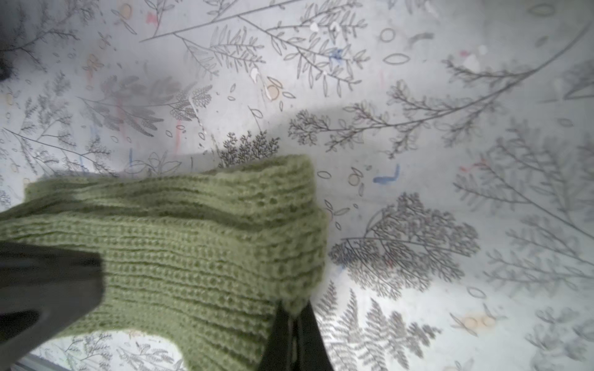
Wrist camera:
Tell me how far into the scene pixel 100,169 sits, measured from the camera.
15.8cm
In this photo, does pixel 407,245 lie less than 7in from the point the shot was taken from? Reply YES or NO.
YES
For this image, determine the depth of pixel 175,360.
17.7cm
